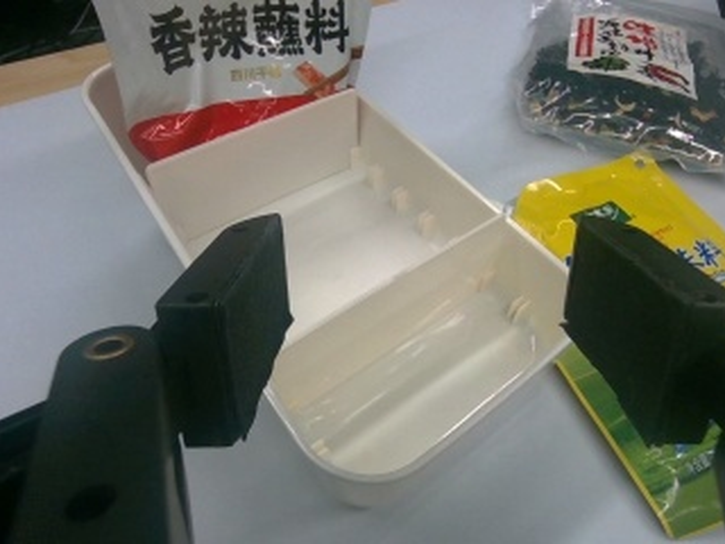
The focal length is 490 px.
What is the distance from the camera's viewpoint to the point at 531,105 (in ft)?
1.165

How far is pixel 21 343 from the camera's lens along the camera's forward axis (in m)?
0.257

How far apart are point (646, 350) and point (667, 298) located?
0.010 m

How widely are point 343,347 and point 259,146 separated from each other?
12.7 centimetres

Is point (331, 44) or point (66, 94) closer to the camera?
point (331, 44)

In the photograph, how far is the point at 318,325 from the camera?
7.46 inches

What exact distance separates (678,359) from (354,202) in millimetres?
253

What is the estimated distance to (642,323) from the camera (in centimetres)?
8.0

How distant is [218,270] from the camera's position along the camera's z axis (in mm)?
86

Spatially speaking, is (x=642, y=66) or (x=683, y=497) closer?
(x=683, y=497)

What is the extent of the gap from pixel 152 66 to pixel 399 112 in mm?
196

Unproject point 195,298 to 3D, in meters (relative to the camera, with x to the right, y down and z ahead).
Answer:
(-0.026, 0.004, 0.079)

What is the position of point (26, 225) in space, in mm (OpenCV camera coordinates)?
(-198, -28, 304)

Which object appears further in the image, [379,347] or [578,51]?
[578,51]

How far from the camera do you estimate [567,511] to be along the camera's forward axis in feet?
0.671

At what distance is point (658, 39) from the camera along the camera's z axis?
0.403 meters

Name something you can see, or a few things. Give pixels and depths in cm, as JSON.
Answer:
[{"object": "white divided box", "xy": [395, 295], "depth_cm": 21.1}]

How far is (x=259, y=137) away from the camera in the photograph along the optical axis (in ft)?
0.879
